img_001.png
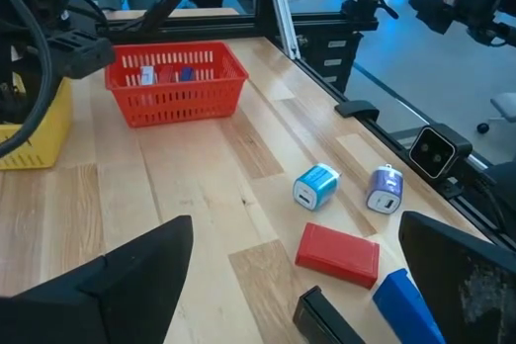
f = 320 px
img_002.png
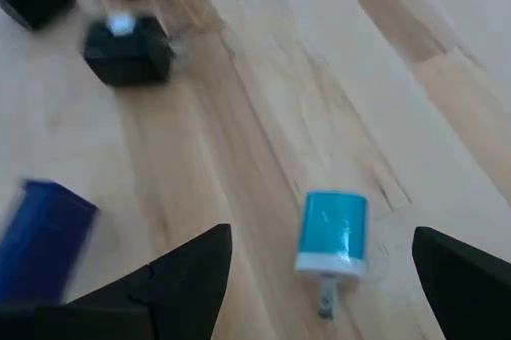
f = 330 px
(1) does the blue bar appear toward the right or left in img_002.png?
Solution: left
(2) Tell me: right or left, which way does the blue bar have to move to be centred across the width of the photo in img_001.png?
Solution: left
